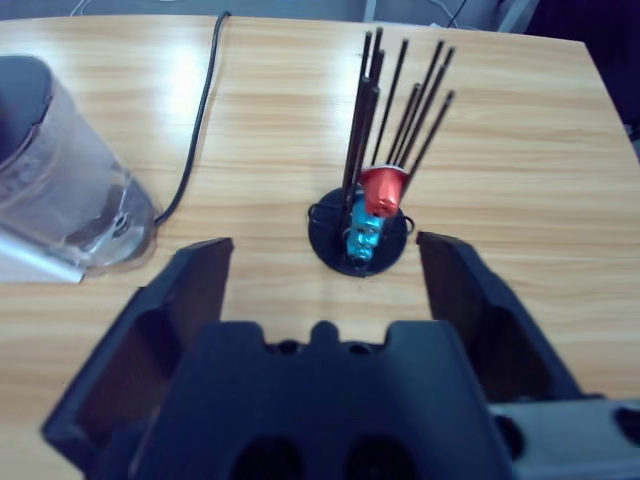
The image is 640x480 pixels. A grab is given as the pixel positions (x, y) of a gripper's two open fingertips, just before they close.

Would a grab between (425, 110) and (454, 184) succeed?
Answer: No

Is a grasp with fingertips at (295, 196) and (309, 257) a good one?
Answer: No

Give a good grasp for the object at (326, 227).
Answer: [[334, 93], [393, 113]]

